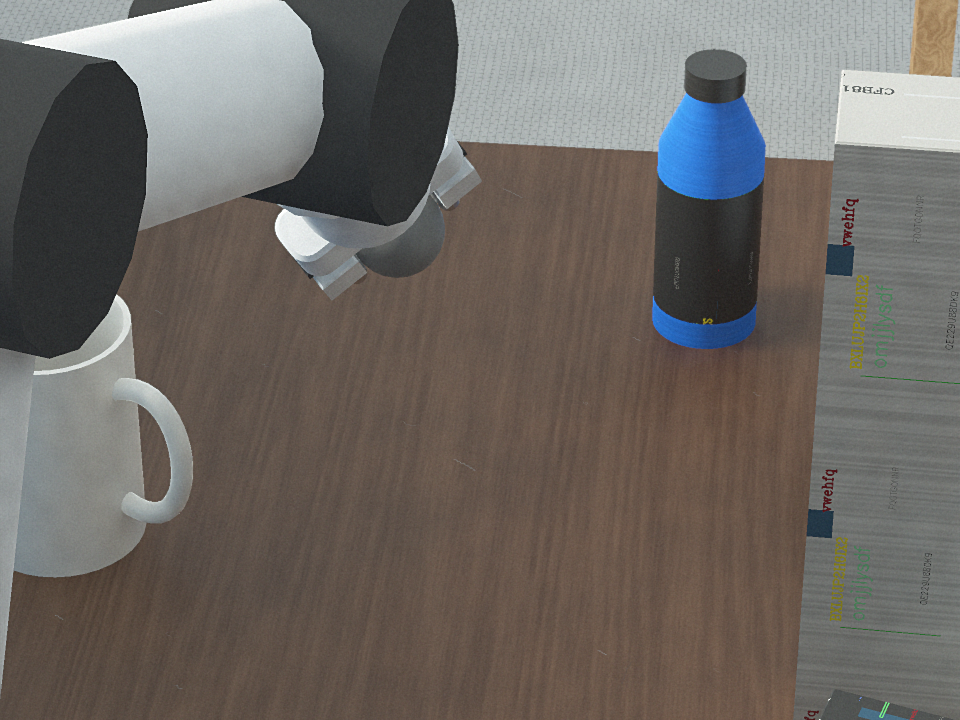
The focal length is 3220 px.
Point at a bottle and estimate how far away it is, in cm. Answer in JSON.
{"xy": [709, 208], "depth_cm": 158.0}
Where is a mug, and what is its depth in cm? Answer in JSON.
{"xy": [93, 457], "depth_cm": 144.9}
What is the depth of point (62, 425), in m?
1.432
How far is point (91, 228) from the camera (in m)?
1.002
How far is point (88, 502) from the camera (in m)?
1.460
